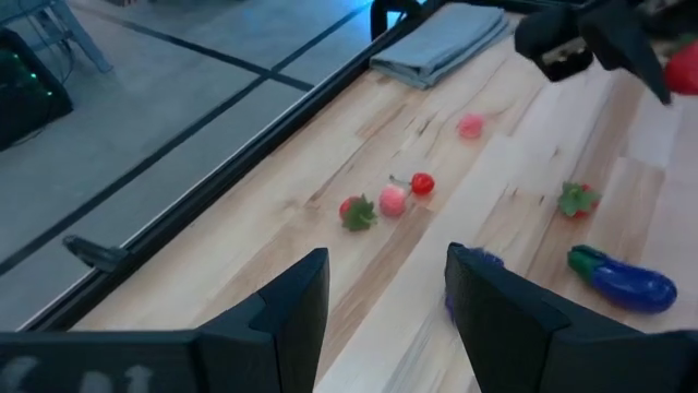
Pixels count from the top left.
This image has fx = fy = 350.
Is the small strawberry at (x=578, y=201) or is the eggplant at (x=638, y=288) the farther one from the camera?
small strawberry

